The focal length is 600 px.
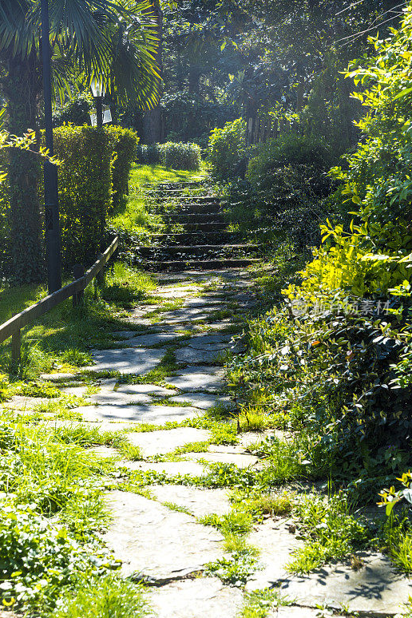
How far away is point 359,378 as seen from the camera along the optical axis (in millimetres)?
3344

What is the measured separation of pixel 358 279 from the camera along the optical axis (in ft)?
12.2

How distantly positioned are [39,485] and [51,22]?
8.13 m

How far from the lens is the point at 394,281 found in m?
3.59

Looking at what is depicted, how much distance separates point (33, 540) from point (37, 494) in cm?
43

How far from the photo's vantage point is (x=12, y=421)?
3869mm

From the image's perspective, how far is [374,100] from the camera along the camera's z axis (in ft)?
13.2

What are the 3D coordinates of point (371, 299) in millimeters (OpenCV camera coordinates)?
(1019, -61, 3681)

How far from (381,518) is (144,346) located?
4.40m

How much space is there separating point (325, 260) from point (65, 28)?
690 centimetres

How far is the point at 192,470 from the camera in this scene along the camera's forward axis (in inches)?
139

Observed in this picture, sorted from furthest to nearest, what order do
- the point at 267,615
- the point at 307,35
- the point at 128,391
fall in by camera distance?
the point at 307,35
the point at 128,391
the point at 267,615

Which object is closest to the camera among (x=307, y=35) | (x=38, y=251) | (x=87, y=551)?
(x=87, y=551)

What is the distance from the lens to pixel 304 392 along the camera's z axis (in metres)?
3.85

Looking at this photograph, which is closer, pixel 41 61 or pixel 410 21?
pixel 410 21

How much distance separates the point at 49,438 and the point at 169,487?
81 centimetres

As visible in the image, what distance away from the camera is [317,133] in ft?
39.1

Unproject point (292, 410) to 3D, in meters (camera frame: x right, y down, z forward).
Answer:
(0.59, 0.69, 4.10)

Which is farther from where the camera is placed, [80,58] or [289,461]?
[80,58]

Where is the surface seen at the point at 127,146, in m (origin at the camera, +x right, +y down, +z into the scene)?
(-2.01, -4.16, 15.29)

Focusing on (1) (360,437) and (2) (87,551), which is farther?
(1) (360,437)

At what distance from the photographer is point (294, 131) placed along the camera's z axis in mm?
12977

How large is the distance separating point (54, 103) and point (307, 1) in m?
5.75
